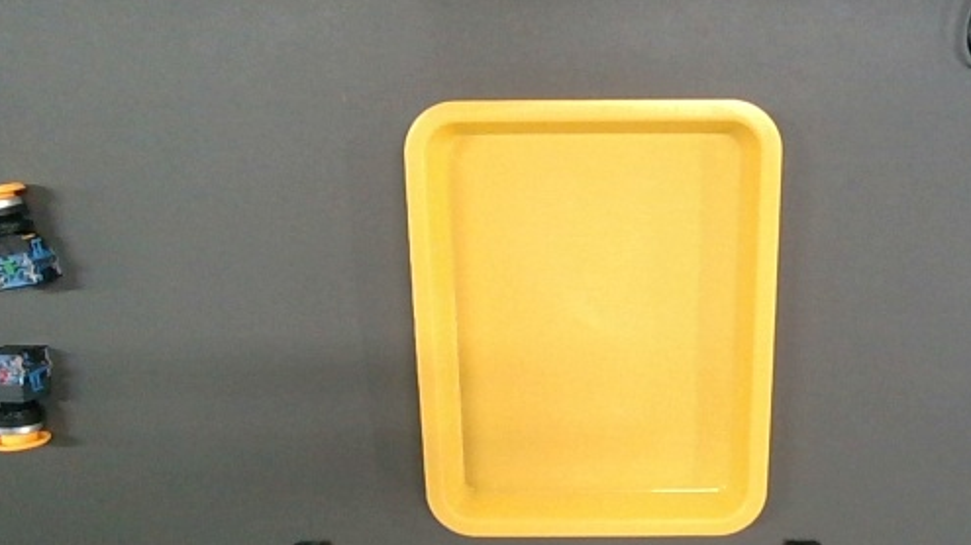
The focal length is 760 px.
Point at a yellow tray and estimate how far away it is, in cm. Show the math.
Pixel: (595, 238)
Endpoints: (593, 100), (593, 534)
Span in the image = 534 - 100 = 434 px
Real span: about 33.3 cm
Depth = focal length * real span / span in the image = 760 * 33.3 / 434 = 58.3 cm
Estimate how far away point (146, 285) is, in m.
0.590
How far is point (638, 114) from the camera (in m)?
0.532
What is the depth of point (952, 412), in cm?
60.2
